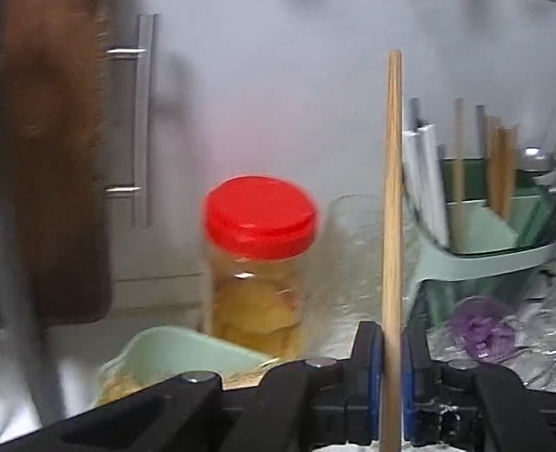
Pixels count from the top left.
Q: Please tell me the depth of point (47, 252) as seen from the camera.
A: Around 40.5 cm.
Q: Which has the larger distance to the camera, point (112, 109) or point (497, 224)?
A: Point (497, 224).
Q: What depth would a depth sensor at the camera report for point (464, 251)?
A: Around 51.5 cm.
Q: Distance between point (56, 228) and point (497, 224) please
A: Around 39.1 cm.
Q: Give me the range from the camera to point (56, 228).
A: Around 40.1 cm.
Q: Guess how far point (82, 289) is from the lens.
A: Around 42.2 cm.
